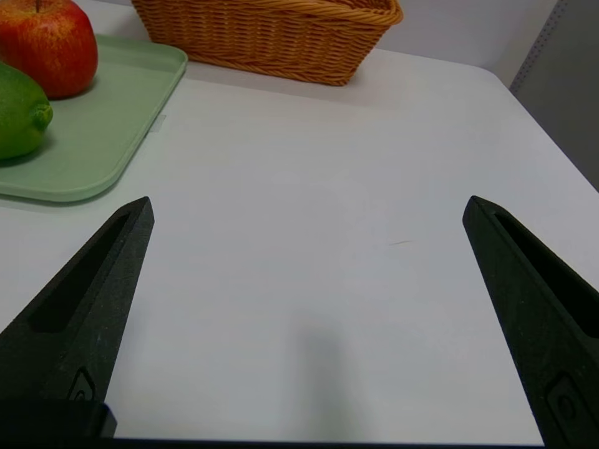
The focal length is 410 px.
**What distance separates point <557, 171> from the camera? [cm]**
40.0 cm

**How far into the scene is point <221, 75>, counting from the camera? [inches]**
16.9 in

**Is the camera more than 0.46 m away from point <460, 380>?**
No

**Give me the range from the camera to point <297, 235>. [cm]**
26.5 cm

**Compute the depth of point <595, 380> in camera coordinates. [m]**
0.069 m

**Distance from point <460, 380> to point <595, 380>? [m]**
0.152 m

